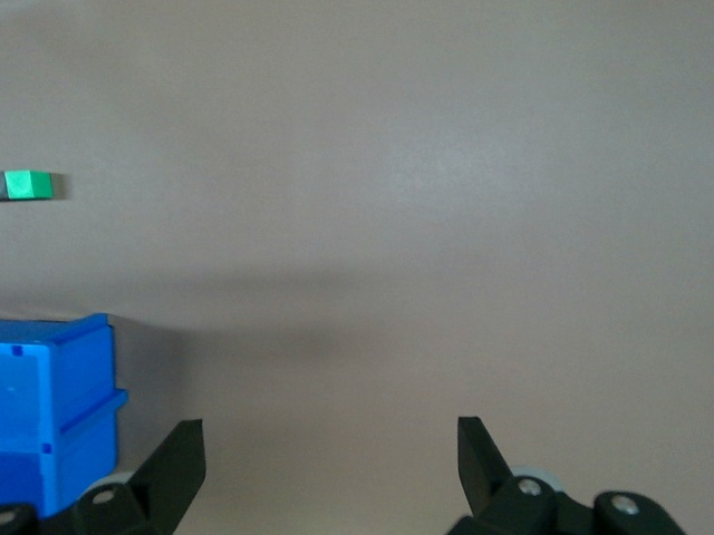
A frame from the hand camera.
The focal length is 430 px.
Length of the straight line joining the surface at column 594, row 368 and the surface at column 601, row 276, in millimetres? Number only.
129
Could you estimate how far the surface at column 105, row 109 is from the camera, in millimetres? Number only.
586
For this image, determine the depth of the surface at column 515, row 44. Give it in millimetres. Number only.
543
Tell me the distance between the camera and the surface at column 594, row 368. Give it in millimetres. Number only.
595
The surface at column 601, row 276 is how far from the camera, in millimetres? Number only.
578
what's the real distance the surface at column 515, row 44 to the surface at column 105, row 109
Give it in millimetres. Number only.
553
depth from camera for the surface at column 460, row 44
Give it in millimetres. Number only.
547
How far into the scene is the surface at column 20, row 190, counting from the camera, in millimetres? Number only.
566
